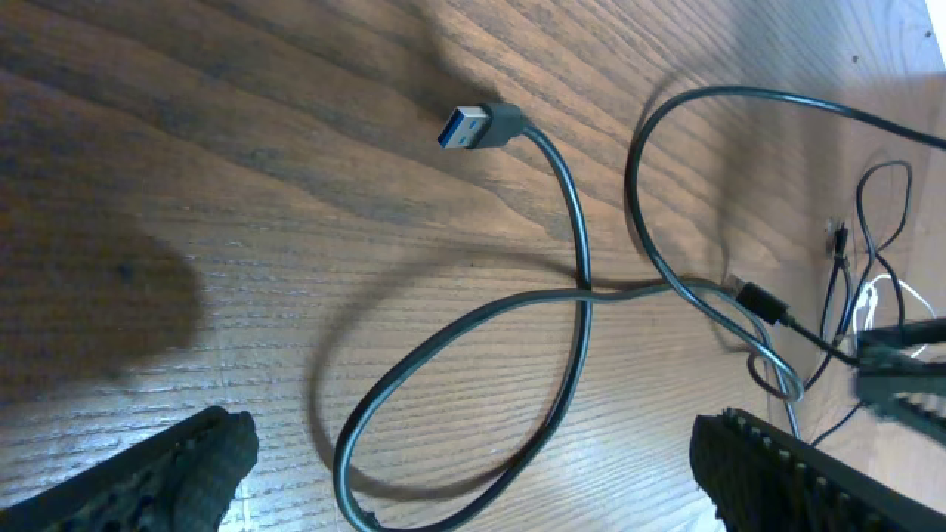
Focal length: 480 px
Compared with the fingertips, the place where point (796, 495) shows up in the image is lower.
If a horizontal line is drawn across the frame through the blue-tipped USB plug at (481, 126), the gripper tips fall below it.
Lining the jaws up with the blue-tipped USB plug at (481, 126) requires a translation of 0.2 cm right and 4.7 cm up.
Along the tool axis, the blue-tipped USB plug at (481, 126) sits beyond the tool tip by 7.5 cm.
